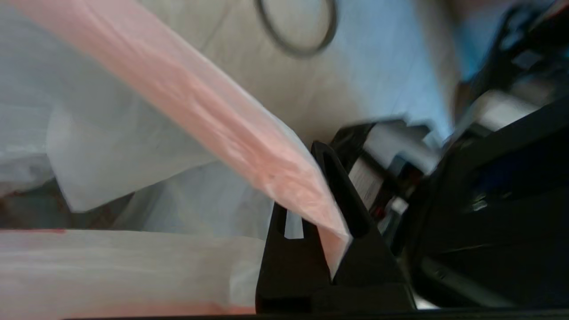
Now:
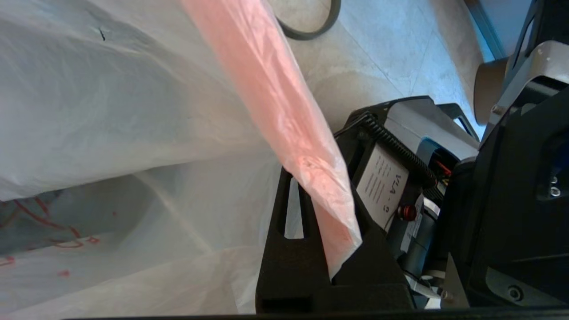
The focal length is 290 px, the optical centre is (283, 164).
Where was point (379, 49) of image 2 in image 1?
[368, 65]
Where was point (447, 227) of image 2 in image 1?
[406, 227]
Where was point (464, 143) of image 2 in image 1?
[430, 157]
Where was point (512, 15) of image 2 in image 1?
[489, 39]
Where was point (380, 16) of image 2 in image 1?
[371, 35]
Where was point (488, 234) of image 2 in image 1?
[428, 233]
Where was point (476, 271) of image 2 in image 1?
[418, 259]
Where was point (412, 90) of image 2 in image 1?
[395, 102]
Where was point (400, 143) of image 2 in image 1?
[376, 158]
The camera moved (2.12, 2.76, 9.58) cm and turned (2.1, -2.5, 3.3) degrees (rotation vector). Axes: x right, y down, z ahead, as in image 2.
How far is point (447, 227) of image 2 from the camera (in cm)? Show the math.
In image 1: (406, 227)
Lens distortion: small
Without the rotation = (406, 227) rotated by (-2.1, 2.5, -3.3) degrees = (426, 232)
Disparity in x = 426 − 447 = -21 px
Pixels from centre = 426 − 283 = 143 px
Depth = (focal length × move right − pixels from centre × move ahead) ÷ disparity = (290 × 2.12 − 143 × 9.58) ÷ (-21) = (614.8 − 1369.94) ÷ (-21) = -755.14 ÷ (-21) = 36.0 cm
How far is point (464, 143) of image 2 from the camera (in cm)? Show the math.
In image 1: (430, 157)
Lens distortion: small
Without the rotation = (430, 157) rotated by (-2.1, 2.5, -3.3) degrees = (446, 159)
Disparity in x = 446 − 464 = -18 px
Pixels from centre = 446 − 283 = 163 px
Depth = (focal length × move right − pixels from centre × move ahead) ÷ disparity = (290 × 2.12 − 163 × 9.58) ÷ (-18) = (614.8 − 1561.54) ÷ (-18) = -946.74 ÷ (-18) = 52.6 cm
